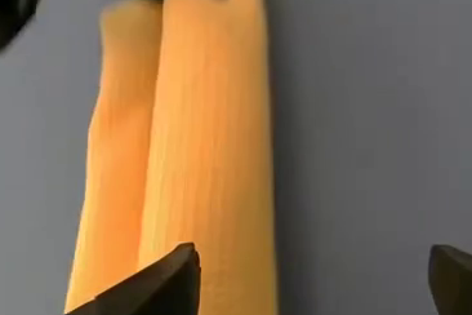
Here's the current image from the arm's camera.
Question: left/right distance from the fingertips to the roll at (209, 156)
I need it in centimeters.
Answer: 3.8 centimeters to the left

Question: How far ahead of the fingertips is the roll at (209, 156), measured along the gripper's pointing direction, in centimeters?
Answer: 6.9 centimeters

